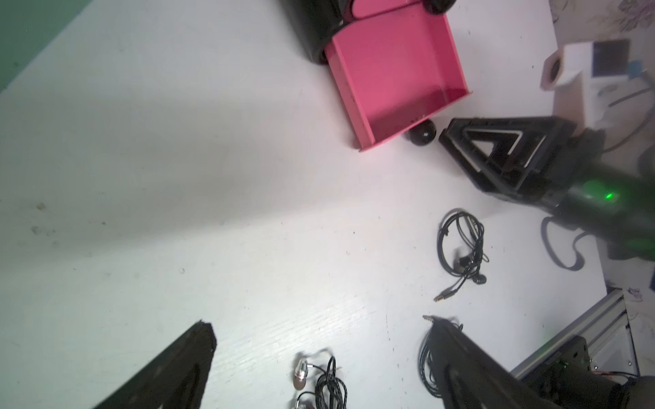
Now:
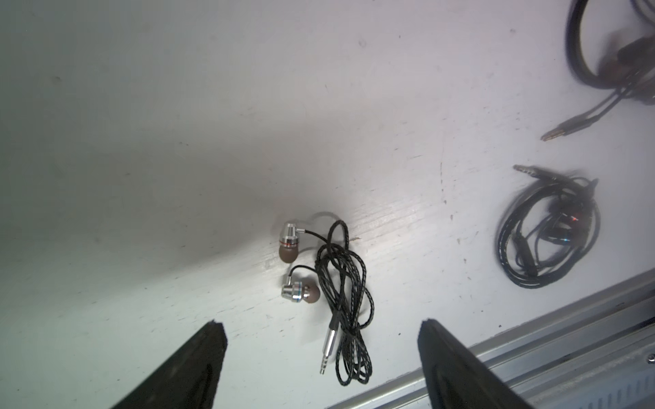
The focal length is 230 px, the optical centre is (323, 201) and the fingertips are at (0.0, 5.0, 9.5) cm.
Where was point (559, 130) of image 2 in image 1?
[441, 295]
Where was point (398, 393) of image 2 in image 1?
out of view
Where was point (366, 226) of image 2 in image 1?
[346, 357]
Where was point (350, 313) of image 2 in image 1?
out of view
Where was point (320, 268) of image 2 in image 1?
[318, 392]
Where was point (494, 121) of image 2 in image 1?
[410, 291]
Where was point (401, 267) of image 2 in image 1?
[365, 387]
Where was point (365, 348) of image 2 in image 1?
out of view
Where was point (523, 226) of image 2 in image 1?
[431, 353]
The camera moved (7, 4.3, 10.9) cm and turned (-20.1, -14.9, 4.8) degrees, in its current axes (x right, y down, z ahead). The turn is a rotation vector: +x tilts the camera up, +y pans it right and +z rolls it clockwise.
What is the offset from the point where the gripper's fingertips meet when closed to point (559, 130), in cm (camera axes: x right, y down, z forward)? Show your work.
Same point in image 1: (441, 295)
Lens distortion: small, but non-square pixels can throw off triangulation
Estimated depth ~ 15.6 cm
Right of the camera ~ 16.1 cm
Down from the camera ~ -4.6 cm
Offset = (right, down, depth) - fingertips = (16.1, -4.6, 15.6) - (0.0, 5.0, 9.5) = (16.1, -9.6, 6.1) cm
Between the fingers? no
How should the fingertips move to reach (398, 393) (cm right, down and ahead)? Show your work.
Same point in image 1: out of view, so can't triangulate
Estimated depth ~ 18.3 cm
Right of the camera ~ 6.0 cm
Down from the camera ~ 14.3 cm
Offset = (right, down, depth) - fingertips = (6.0, 14.3, 18.3) - (0.0, 5.0, 9.5) = (6.0, 9.3, 8.8) cm
Between the fingers? no
